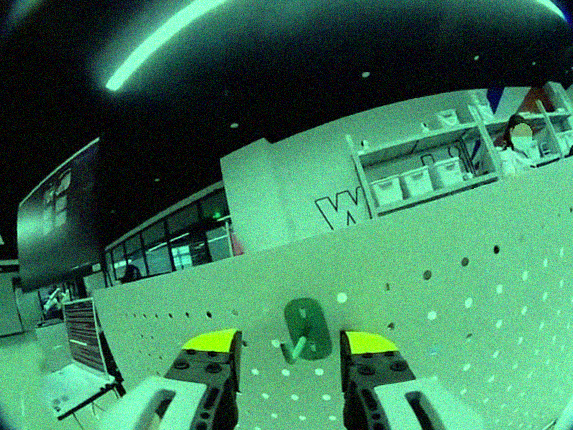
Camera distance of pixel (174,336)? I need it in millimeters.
It's 165 mm away.
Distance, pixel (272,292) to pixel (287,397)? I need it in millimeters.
About 89 mm.
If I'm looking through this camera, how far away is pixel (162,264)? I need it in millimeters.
Its depth is about 3987 mm.
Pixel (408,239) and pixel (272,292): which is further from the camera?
That's pixel (272,292).
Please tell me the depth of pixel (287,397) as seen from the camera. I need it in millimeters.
125 mm or so.
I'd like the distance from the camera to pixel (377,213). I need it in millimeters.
I'd estimate 1868 mm.
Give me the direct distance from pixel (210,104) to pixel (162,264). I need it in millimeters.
Roughly 3428 mm.
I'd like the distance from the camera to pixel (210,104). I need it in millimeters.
It's 2019 mm away.
